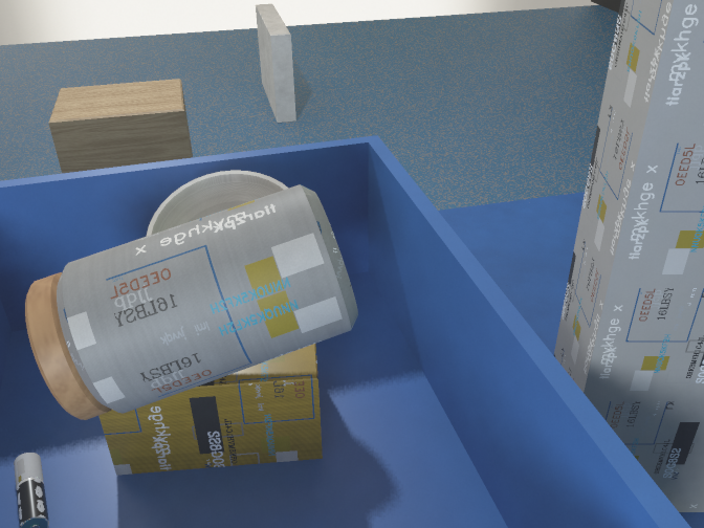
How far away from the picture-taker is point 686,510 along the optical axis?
384 millimetres

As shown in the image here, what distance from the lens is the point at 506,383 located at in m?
0.35

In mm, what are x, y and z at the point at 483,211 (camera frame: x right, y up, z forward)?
(129, 52, 679)

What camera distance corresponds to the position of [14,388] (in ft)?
1.56

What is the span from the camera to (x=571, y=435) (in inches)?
11.46

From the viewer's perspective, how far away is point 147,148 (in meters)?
1.73

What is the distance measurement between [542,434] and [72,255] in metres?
0.35

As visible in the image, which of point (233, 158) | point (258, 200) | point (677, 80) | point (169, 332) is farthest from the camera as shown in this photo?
point (233, 158)

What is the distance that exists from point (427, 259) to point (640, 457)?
0.16 meters

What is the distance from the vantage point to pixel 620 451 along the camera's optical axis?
27.0 centimetres

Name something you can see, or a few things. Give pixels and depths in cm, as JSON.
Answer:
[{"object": "jar", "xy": [190, 305], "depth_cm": 31.8}, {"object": "battery", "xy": [30, 491], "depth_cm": 38.5}]

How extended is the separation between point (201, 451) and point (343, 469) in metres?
0.08

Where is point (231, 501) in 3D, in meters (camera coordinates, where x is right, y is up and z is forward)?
(-0.068, -0.134, 0.395)

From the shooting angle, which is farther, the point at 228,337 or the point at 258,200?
the point at 258,200

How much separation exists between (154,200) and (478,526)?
308 mm

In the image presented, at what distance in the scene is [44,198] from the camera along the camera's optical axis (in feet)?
1.57

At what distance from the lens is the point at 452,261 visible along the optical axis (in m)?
0.39
